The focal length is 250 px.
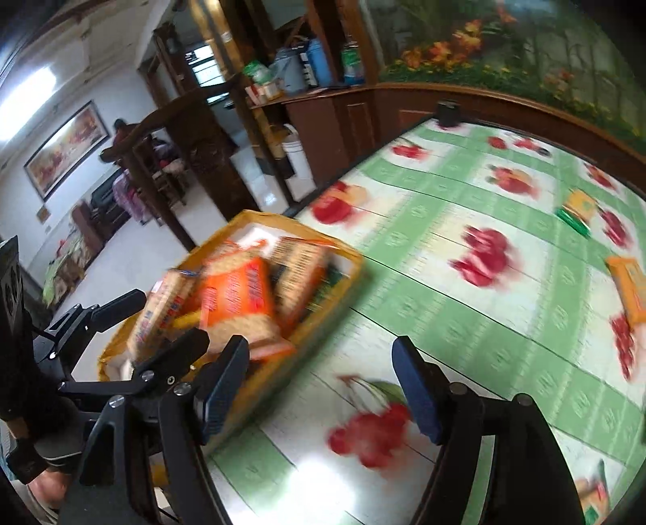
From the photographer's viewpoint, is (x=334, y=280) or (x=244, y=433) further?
(x=334, y=280)

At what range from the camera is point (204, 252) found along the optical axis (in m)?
0.278

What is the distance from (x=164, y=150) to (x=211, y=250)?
2.843 meters

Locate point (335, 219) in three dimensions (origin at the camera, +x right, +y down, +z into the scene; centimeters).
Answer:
(1.9, -6.7, 31.0)

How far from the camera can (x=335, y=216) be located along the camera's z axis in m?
0.313

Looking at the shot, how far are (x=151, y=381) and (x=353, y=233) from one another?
0.248m

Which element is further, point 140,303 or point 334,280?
point 334,280

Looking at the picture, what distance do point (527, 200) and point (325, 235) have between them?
0.929ft

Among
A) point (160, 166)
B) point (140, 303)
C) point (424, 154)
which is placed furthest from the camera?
point (160, 166)

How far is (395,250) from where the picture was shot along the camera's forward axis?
251mm

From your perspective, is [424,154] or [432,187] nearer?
[432,187]

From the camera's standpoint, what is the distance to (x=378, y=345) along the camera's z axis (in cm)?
19.2

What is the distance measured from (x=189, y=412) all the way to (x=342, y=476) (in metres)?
0.129

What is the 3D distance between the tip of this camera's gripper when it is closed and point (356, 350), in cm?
7.6

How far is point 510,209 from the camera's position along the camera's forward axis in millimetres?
239

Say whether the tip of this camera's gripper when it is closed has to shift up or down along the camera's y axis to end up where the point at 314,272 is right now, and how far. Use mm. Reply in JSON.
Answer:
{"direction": "up", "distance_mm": 37}

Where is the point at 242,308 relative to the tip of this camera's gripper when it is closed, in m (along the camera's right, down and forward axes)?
(-0.057, -0.011, 0.045)

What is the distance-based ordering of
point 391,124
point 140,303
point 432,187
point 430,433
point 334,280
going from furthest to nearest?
point 391,124, point 432,187, point 334,280, point 140,303, point 430,433

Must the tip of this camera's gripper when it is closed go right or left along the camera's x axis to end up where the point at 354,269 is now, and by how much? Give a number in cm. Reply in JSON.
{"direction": "right", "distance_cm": 2.6}

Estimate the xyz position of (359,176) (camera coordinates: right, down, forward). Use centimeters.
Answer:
(5.8, -14.4, 34.8)

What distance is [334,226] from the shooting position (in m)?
0.303

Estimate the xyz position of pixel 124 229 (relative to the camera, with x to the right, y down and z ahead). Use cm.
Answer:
(-293.1, -65.0, 284.8)

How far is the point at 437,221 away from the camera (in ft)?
0.854

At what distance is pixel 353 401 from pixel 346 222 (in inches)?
8.16

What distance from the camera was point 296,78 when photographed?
1.199m

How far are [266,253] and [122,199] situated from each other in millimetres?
3131

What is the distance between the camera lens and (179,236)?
534 millimetres
